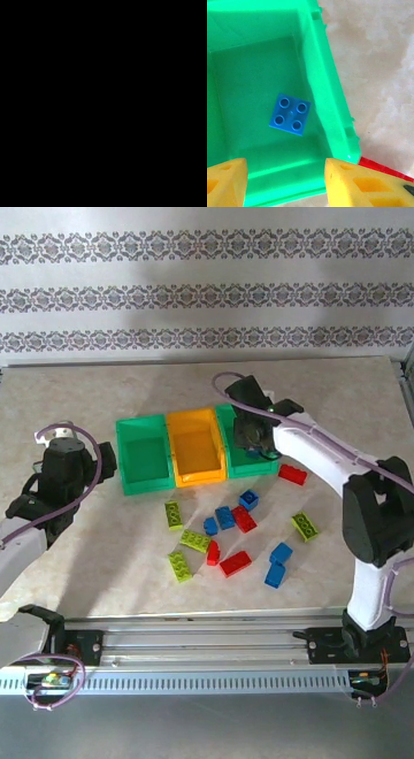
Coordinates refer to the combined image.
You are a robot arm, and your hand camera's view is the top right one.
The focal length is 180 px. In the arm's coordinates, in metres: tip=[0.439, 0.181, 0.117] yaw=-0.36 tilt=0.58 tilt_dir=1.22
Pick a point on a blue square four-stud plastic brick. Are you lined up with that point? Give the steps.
Blue square four-stud plastic brick: pixel (289, 114)
Spot straight below the gripper: (286, 143)
Offset right in the image ≈ 0.004 m
Offset up in the image ≈ 0.030 m
Image right, in the arm's axes = (cos(yaw), sin(yaw)) = (cos(-0.36), sin(-0.36)) = (0.936, -0.352)
Image up, in the arm's axes = (-sin(yaw), cos(yaw)) = (0.352, 0.936)
Move = offset right · image right + offset up · image up = 0.004 · (0.936, -0.352) + 0.030 · (0.352, 0.936) = (0.014, 0.027) m
Target = tip + move = (0.439, 0.181) + (0.014, 0.027) = (0.453, 0.208) m
Distance to move = √(0.014² + 0.027²) = 0.030 m
Lined up (within 0.02 m)? 0.030 ≥ 0.02, so no
